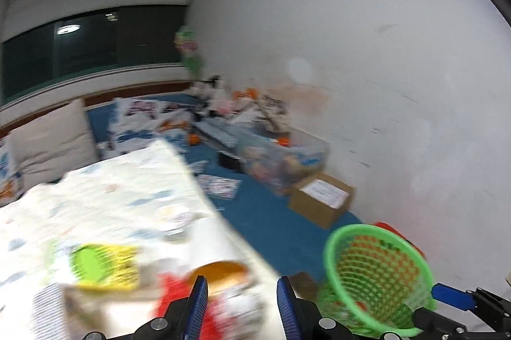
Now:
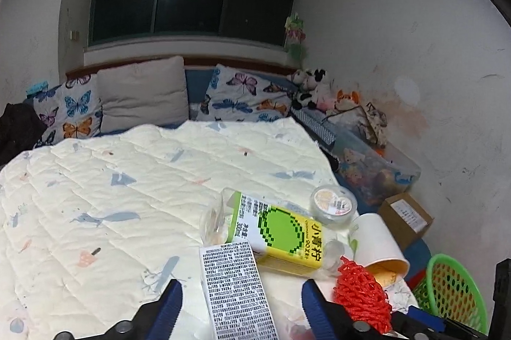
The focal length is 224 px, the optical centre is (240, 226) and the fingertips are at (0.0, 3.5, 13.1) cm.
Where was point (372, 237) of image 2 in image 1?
[200, 243]
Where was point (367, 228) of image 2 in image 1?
[197, 235]
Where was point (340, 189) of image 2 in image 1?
[191, 199]
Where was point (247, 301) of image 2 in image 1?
[53, 328]
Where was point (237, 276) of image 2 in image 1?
[48, 310]
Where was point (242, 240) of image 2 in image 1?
[52, 281]
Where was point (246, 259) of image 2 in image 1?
[54, 297]
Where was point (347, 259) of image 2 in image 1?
[167, 274]
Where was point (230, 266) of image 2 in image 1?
[45, 303]
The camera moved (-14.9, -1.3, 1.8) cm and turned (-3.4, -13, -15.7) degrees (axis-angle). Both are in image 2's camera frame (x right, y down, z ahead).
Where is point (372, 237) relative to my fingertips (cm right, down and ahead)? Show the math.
Same point in image 1: (200, 243)
Lens distortion: too large to triangulate
Depth ≈ 23.1 cm
Right of the camera ≈ 15.6 cm
Down from the camera ≈ 1.3 cm
Offset = (right, down, depth) - fingertips = (15.6, 1.3, 23.1) - (0.0, 3.5, 13.1) = (15.6, -2.2, 10.0) cm
Between the fingers? no
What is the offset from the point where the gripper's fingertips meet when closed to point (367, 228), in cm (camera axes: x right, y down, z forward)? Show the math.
Same point in image 1: (197, 235)
Lens distortion: too large to triangulate
Depth ≈ 24.5 cm
Right of the camera ≈ 15.8 cm
Down from the camera ≈ 0.3 cm
Offset = (right, down, depth) - fingertips = (15.8, 0.3, 24.5) - (0.0, 3.5, 13.1) = (15.8, -3.2, 11.4) cm
Between the fingers? no
